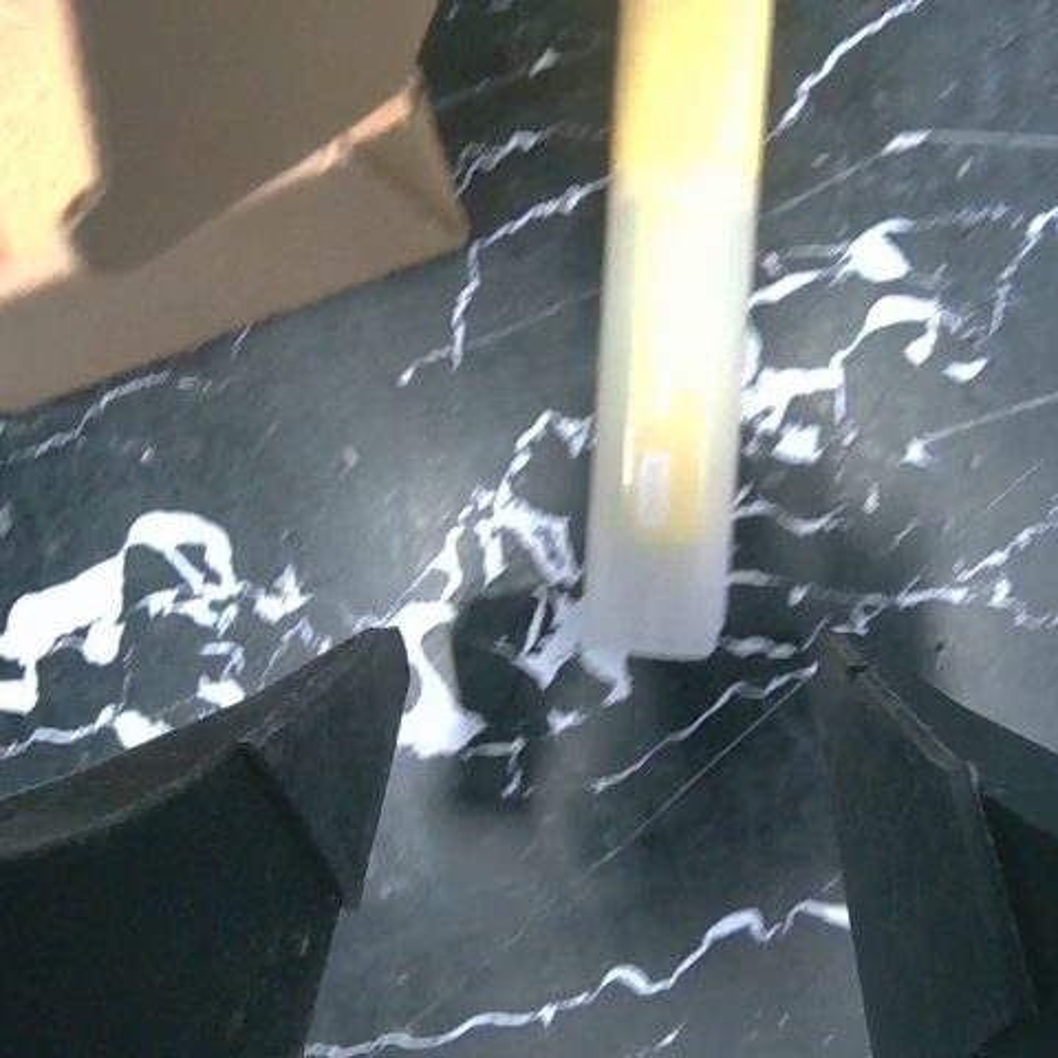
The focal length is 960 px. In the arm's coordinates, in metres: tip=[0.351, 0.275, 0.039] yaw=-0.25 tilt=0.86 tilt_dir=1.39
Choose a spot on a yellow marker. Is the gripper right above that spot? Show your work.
Yellow marker: pixel (708, 225)
Going straight down, the gripper lands at: (614, 639)
Offset right in the image ≈ 0.016 m
Offset up in the image ≈ 0.066 m
Image right, in the arm's axes = (cos(yaw), sin(yaw)) = (cos(-0.25), sin(-0.25)) = (0.969, -0.247)
Image up, in the arm's axes = (-sin(yaw), cos(yaw)) = (0.247, 0.969)
Move = offset right × image right + offset up × image up = 0.016 × (0.969, -0.247) + 0.066 × (0.247, 0.969) = (0.032, 0.060) m
New position = tip + move = (0.351, 0.275) + (0.032, 0.060) = (0.383, 0.335) m
Distance to move = √(0.032² + 0.060²) = 0.068 m
Lined up (within 0.02 m)? 0.068 ≥ 0.02, so no
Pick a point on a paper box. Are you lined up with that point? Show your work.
Paper box: pixel (45, 186)
Going straight down, the gripper lands at: (614, 639)
Offset right in the image ≈ -0.103 m
Offset up in the image ≈ 0.081 m
Image right, in the arm's axes = (cos(yaw), sin(yaw)) = (cos(-0.25), sin(-0.25)) = (0.969, -0.247)
Image up, in the arm's axes = (-sin(yaw), cos(yaw)) = (0.247, 0.969)
Move = offset right × image right + offset up × image up = -0.103 × (0.969, -0.247) + 0.081 × (0.247, 0.969) = (-0.080, 0.104) m
New position = tip + move = (0.351, 0.275) + (-0.080, 0.104) = (0.271, 0.379) m
Distance to move = √((-0.080)² + 0.104²) = 0.131 m
Lined up (within 0.02 m)? 0.131 ≥ 0.02, so no
